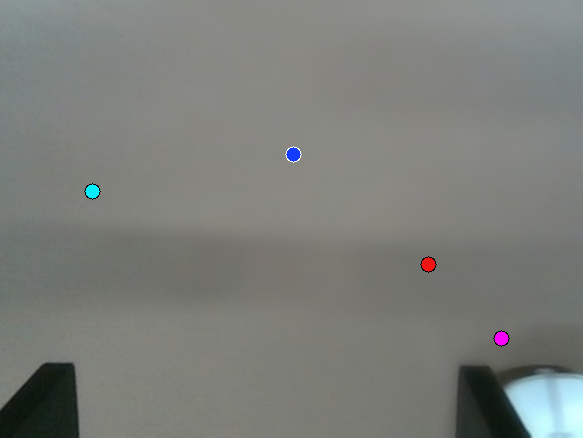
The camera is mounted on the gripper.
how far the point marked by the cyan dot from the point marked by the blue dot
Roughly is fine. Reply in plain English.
It's about 8 cm.
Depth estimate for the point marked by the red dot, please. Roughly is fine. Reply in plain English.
Roughly 27 cm from the viewpoint.
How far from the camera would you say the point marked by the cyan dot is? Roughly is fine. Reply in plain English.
26 cm or so.
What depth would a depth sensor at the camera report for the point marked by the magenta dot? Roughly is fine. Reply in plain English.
28 cm, roughly.
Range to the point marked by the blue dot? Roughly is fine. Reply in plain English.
Approximately 25 cm.
